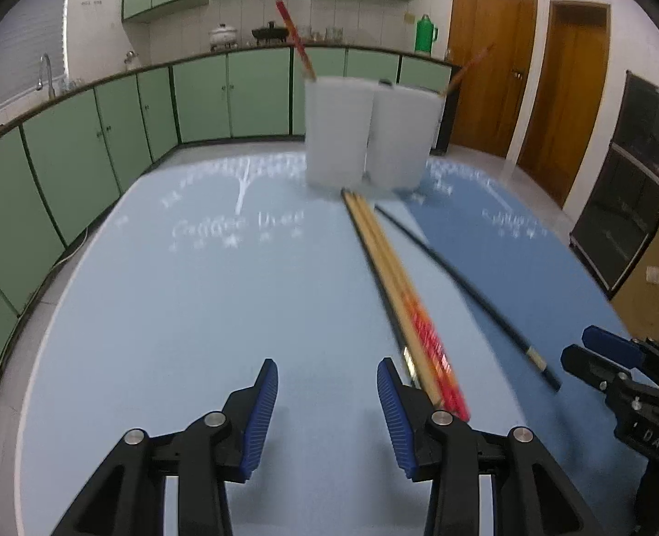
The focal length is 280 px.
Tell me the distance from the viewpoint to pixel (515, 440). approx. 5.7 cm
Using depth, how far is pixel (255, 237) from pixel (222, 380)? approx. 13.3 cm
What's the camera's distance to pixel (379, 529)? approx. 8.8 cm
how far away is pixel (255, 237) from the camera in this shot approx. 24.1 cm
